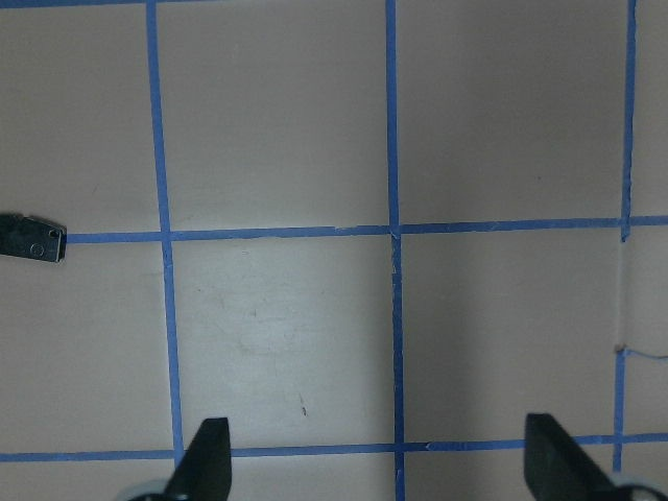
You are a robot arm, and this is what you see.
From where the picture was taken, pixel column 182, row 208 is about 51 centimeters away.
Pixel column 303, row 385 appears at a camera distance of 53 centimeters.
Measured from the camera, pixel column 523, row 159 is 50 centimeters away.
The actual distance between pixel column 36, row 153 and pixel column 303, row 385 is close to 37 centimeters.
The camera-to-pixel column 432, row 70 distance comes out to 49 centimeters.
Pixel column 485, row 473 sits 54 centimeters from the camera.
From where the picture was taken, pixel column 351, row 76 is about 49 centimeters away.
